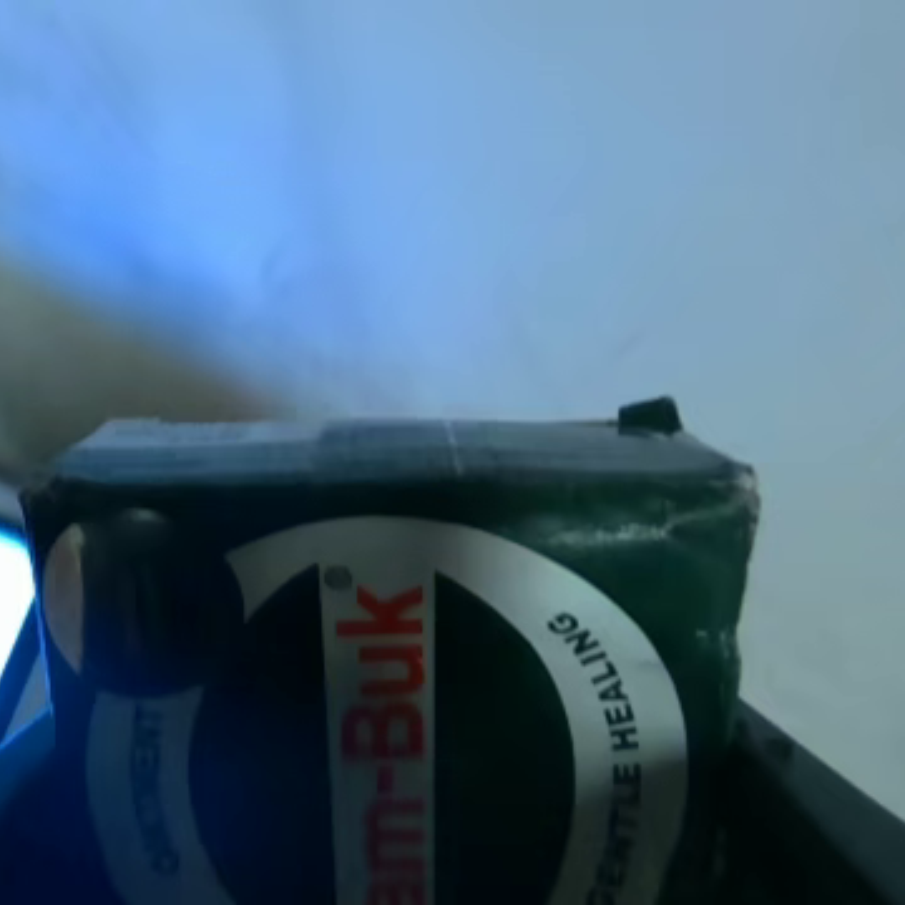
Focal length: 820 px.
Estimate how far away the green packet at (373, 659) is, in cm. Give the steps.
Actual span: about 5.7 cm
Edges: (48, 669), (734, 649)
Span in the image = sqrt((734 - 48)^2 + (669 - 649)^2) = 686 px
Depth = focal length * actual span / span in the image = 820 * 5.7 / 686 = 6.8 cm
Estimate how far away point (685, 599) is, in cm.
6.5
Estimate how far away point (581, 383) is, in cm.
22.0
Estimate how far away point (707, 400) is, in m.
0.22
